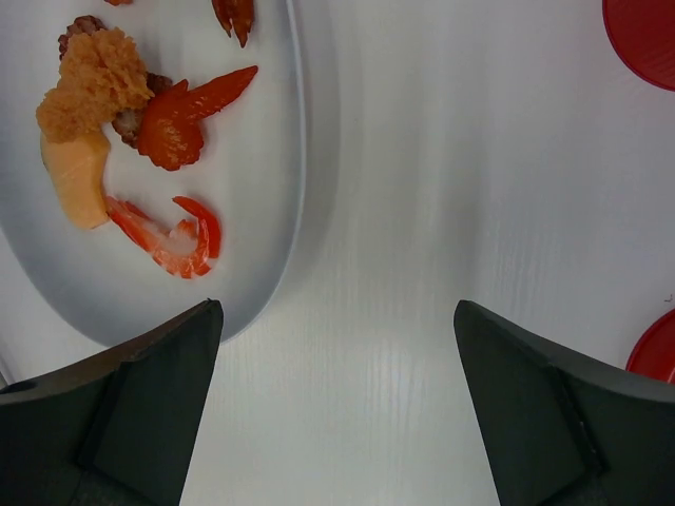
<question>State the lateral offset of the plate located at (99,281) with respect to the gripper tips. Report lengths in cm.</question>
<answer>Just about 14.7 cm to the left.</answer>
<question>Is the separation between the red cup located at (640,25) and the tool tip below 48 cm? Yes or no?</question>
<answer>yes</answer>
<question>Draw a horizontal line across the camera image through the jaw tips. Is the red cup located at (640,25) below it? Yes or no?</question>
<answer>No.</answer>
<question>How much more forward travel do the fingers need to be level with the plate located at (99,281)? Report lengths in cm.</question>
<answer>7.0 cm ahead.</answer>
